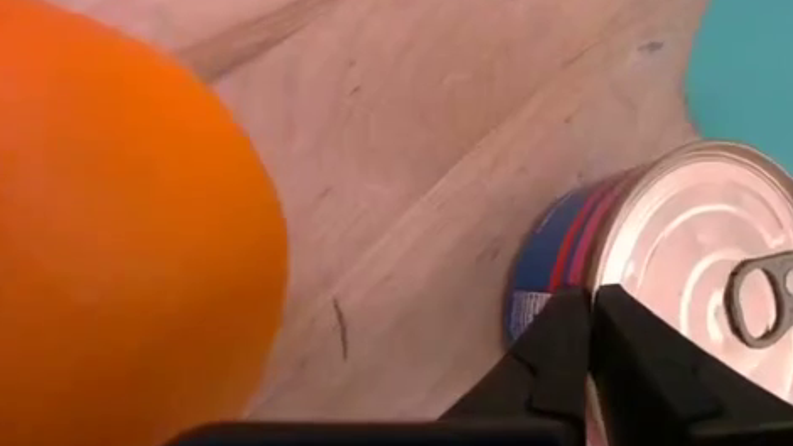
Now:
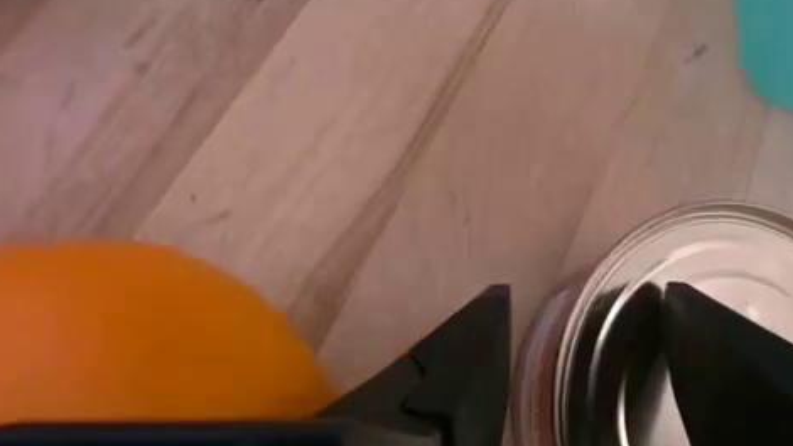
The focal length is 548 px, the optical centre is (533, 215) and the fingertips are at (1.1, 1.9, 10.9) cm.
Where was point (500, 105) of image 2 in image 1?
out of view
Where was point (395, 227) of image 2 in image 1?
[274, 59]
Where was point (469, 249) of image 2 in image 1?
[345, 123]
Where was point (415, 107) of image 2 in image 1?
out of view
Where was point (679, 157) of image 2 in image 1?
[597, 130]
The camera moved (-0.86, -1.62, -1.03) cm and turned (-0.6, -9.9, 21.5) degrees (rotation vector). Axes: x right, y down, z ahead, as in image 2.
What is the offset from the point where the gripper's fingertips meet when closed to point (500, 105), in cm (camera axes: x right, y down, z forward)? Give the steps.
In image 1: out of view, so can't triangulate
Estimated depth ~ 13.6 cm
Right of the camera = (x - centre x) * depth / focal length = (500 - 533) * 13.6 / 548 = -0.8 cm
Down from the camera = (y - centre y) * depth / focal length = (105 - 215) * 13.6 / 548 = -2.7 cm
Offset = (right, down, depth) - fingertips = (-0.8, -2.7, 13.6) - (1.1, 1.9, 10.9) = (-1.9, -4.6, 2.7) cm
Would closing now pinch that exact spot? no
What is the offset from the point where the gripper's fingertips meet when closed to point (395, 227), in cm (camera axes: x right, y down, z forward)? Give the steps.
In image 1: (274, 59)
Lens distortion: small
Without the rotation = (274, 59) rotated by (0.6, 9.9, -21.5) degrees = (343, 146)
Disparity in y = 146 - 227 = -81 px
Pixels from centre = 146 - 215 = -69 px
Depth = (focal length * move down - pixels from centre * move ahead) / disparity = (548 * (-1.62) - (-69) * (-1.03)) / (-81) = (-887.76 - 71.07) / (-81) = -958.83 / (-81) = 11.8 cm
Right of the camera = (x - centre x) * depth / focal length = (395 - 533) * 11.8 / 548 = -3.0 cm
Down from the camera = (y - centre y) * depth / focal length = (227 - 215) * 11.8 / 548 = 0.3 cm
Offset = (right, down, depth) - fingertips = (-3.0, 0.3, 11.8) - (1.1, 1.9, 10.9) = (-4.1, -1.6, 0.9) cm
Would closing now pinch that exact spot? maybe
